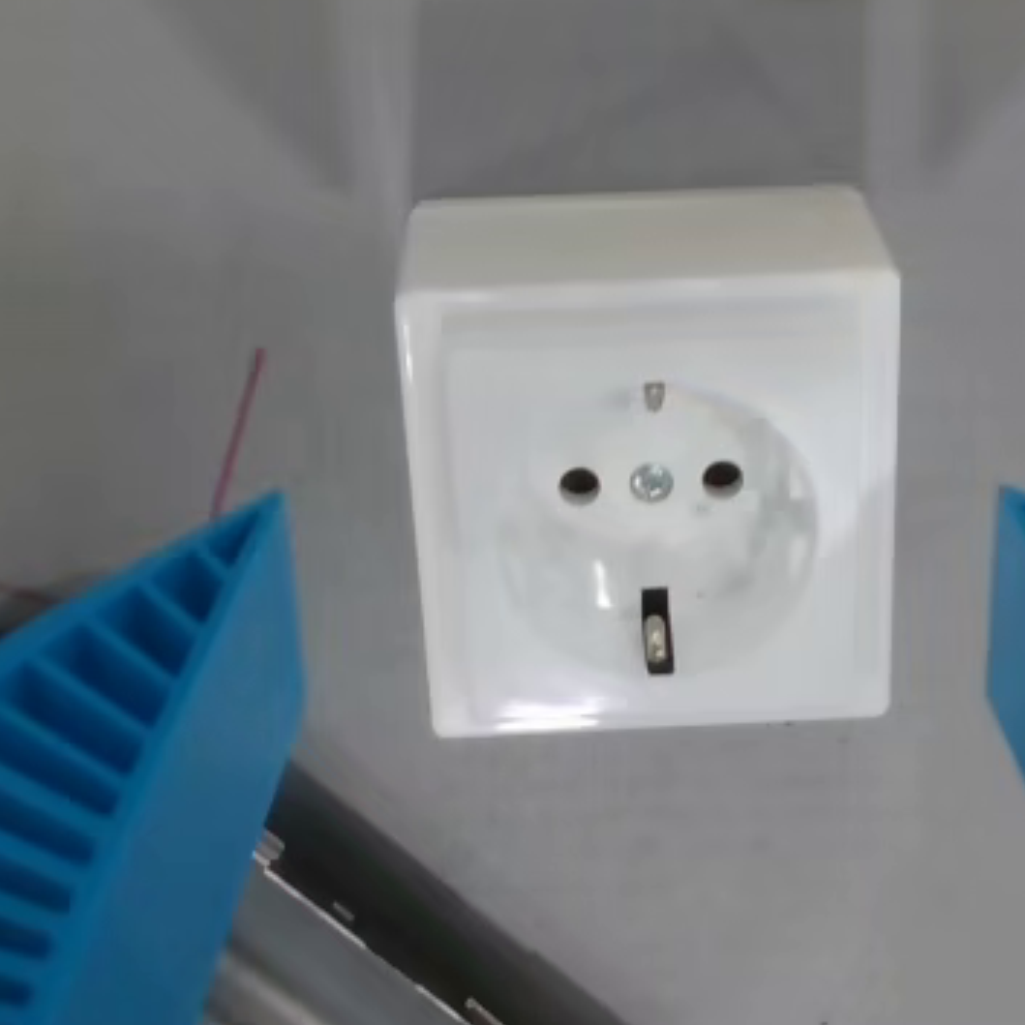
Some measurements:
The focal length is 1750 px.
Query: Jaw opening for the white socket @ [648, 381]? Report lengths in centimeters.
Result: 5.9 centimeters.
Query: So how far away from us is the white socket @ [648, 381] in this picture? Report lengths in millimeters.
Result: 210 millimeters.
